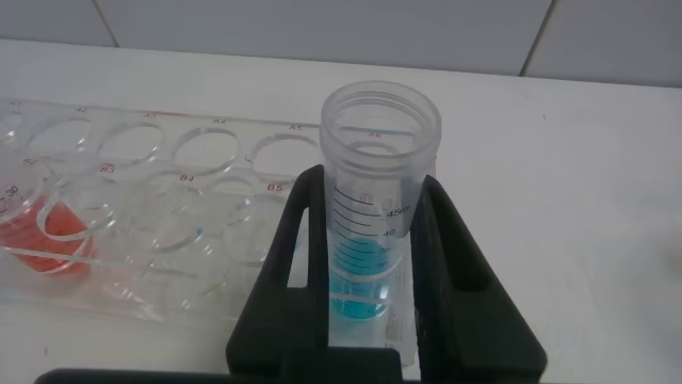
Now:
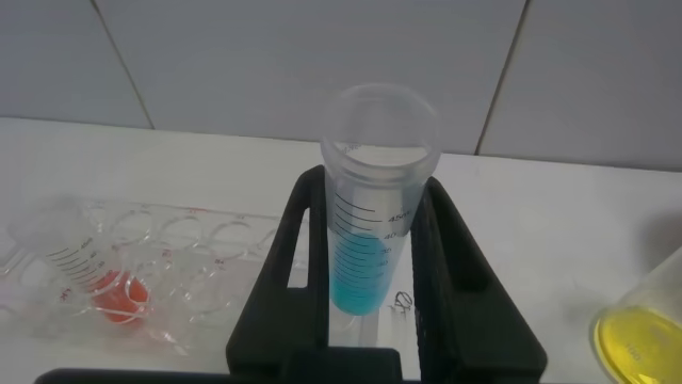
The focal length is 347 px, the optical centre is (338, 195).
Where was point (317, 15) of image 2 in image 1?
out of view
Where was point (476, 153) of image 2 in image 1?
[523, 73]
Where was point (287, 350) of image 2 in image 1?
on the gripper
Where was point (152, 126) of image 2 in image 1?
[115, 36]
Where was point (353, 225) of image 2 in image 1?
moved
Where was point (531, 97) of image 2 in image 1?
out of view
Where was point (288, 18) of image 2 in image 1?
out of view
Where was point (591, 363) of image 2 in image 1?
out of view
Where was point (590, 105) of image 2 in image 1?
out of view
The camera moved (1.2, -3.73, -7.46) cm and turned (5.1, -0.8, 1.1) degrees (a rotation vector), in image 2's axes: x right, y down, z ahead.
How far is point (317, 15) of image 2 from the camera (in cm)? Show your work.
In image 1: out of view, so can't triangulate
Estimated depth ≈ 31.4 cm
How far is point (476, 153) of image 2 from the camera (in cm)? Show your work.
In image 1: (523, 73)
Lens distortion: small
Corrected for the turn = (523, 73) rotated by (-5.1, 0.8, -1.1) degrees = (522, 103)
Shift in y = 103 − 153 = -50 px
Pixels from centre = 103 − 195 = -92 px
Depth = (focal length × move down − pixels from centre × move ahead) / shift = (347 × (-3.73) − (-92) × (-7.46)) / (-50) = (-1294.31 − 686.32) / (-50) = -1980.63 / (-50) = 39.6 cm
